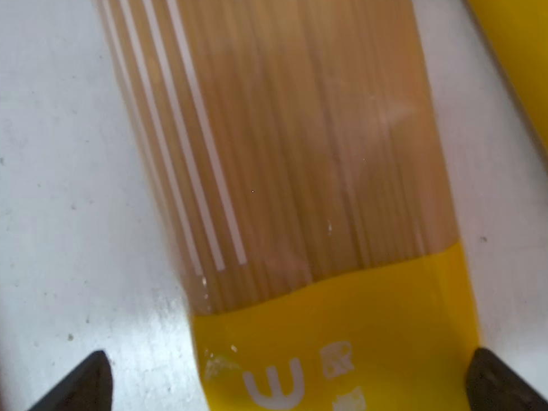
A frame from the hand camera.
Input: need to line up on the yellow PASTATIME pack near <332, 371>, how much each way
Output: Jog 1.1 centimeters right and 0.2 centimeters up.
